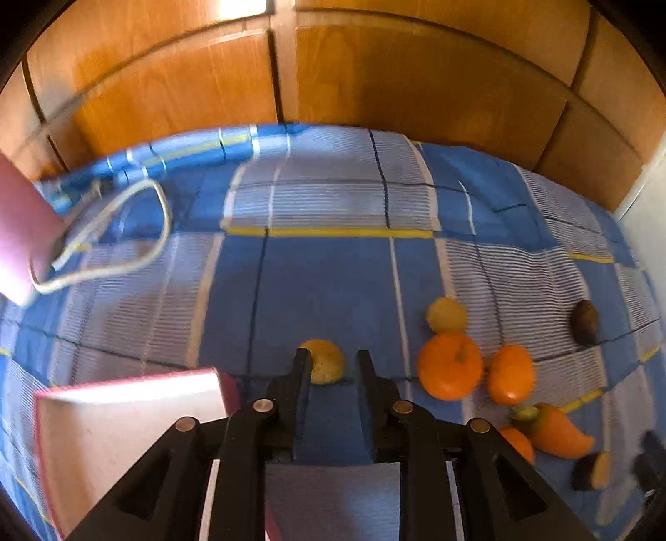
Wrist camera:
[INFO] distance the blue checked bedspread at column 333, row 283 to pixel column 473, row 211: 14.7 centimetres
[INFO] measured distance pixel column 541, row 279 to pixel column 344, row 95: 27.7 centimetres
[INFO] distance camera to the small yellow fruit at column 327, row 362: 13.0 centimetres
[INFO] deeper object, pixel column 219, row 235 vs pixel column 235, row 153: pixel column 235, row 153
